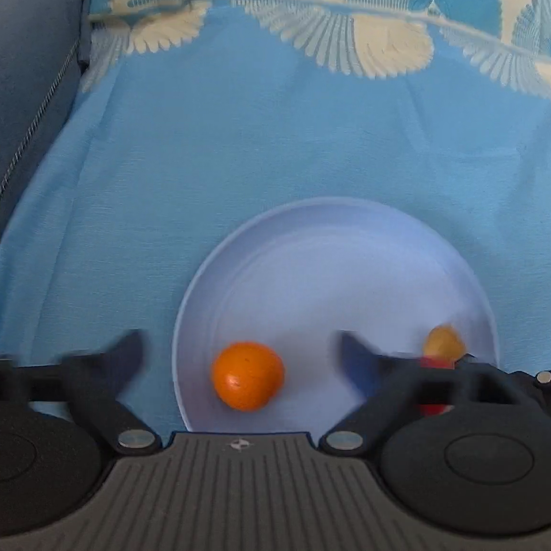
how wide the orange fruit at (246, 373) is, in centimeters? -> 3.5
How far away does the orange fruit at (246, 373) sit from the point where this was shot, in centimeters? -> 17.0
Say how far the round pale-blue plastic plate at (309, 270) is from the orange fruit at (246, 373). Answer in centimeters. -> 7.9
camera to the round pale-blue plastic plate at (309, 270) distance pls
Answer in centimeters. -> 21.7
